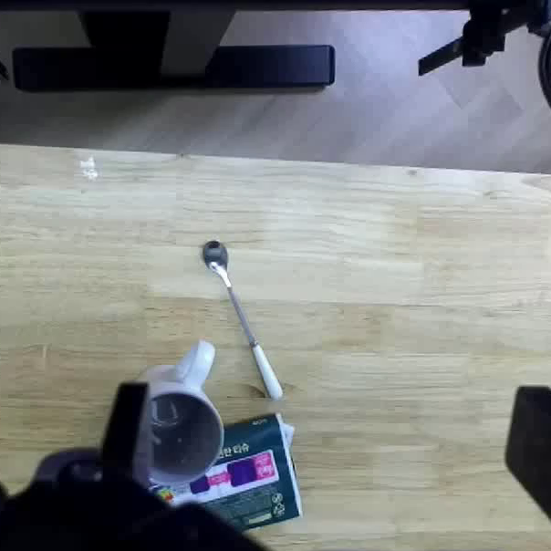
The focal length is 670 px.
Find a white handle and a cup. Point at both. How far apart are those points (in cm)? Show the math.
White handle: at (260, 354), depth ≈ 68.0 cm
Cup: at (187, 430), depth ≈ 65.2 cm
Difference across the image ≈ 10.3 cm
Depth difference = 68.0 − 65.2 = 2.8 cm
Straight-line distance = √(difference across the image² + depth difference²) = √(10.3² + 2.8²) = 10.7 cm
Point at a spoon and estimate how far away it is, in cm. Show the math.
Pixel: (215, 256)
Edges: (208, 242), (282, 395)
Size in pixels = √((282 − 208)² + (395 − 242)²) = 170 px
Physical size ≈ 17.5 cm
Distance = focal length × physical size / size in pixels = 670 × 17.5 / 170 = 69.0 cm
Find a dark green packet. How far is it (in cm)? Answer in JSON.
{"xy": [247, 489], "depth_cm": 67.8}
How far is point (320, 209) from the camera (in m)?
0.665
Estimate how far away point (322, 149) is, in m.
1.378
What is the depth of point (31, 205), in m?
0.632
